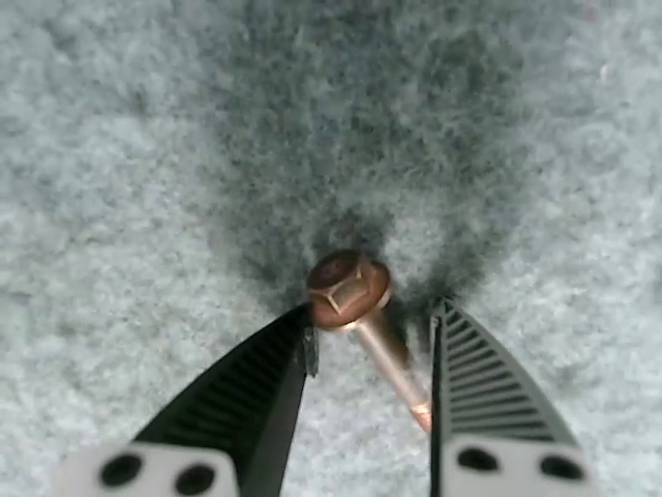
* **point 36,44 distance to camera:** 10 centimeters
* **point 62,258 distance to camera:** 12 centimeters
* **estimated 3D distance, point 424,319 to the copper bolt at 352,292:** 3 centimeters
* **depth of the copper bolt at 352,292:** 11 centimeters
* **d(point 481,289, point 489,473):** 6 centimeters
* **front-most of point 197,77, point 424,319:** point 197,77
